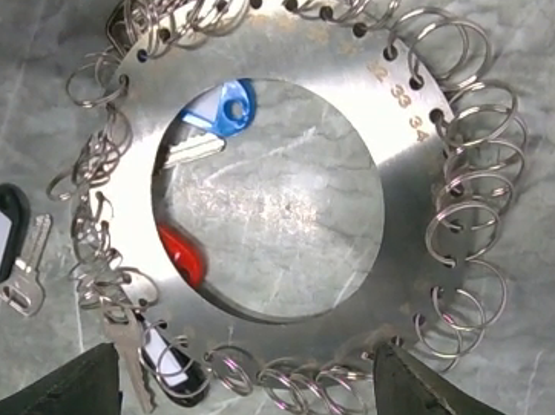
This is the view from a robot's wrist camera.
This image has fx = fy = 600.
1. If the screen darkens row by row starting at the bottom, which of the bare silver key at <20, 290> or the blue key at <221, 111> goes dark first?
the bare silver key
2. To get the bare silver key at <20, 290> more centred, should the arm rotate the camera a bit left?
yes
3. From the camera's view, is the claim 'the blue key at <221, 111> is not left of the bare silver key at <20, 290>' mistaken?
no
